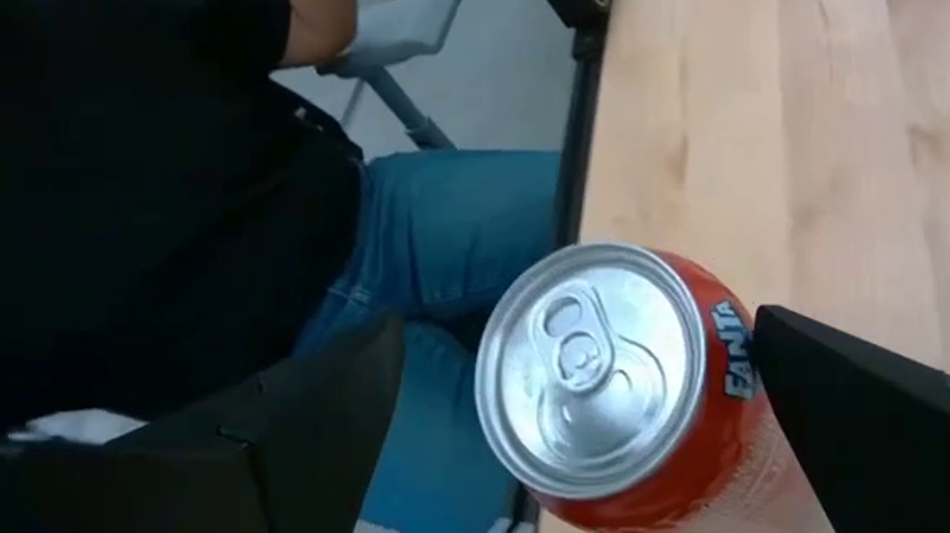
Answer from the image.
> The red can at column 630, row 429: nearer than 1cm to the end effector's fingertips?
No.
